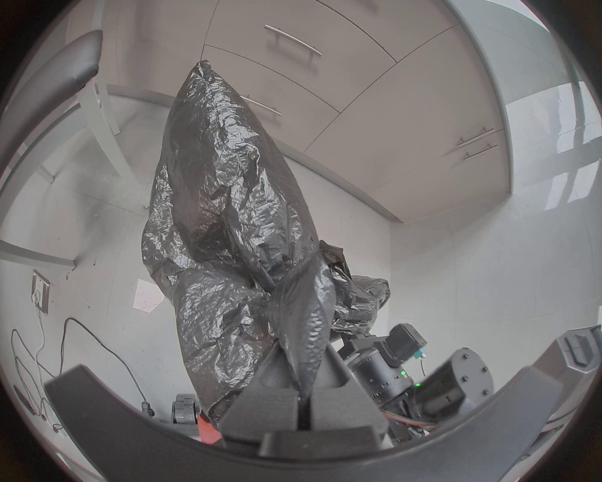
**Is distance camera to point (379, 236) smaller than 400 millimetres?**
no

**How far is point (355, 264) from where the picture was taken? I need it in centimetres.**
78.3 centimetres

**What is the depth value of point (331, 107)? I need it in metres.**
0.402 metres

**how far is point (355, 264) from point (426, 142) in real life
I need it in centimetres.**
60.7 centimetres

